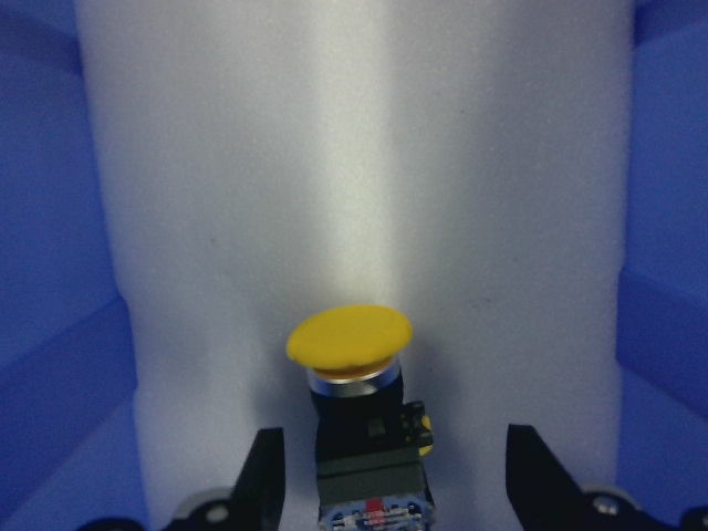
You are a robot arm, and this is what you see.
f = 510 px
In the tool frame, the yellow button seen at (347, 337) is offset from the fingertips by 0.6 inches left, 1.3 inches up and 0.3 inches forward.
